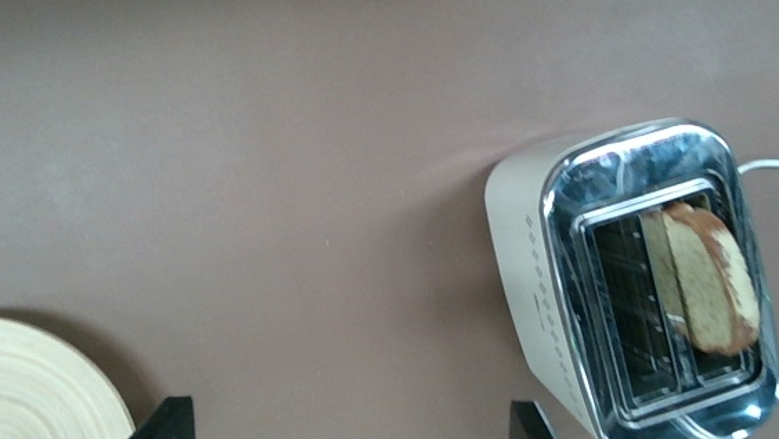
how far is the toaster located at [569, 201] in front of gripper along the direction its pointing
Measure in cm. 21.3cm
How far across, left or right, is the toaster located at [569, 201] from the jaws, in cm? 13.6cm right
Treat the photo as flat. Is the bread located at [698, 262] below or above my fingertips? above
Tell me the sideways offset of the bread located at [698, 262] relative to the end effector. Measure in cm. 21.6cm right
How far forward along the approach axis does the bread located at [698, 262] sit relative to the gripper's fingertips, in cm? 19.0cm
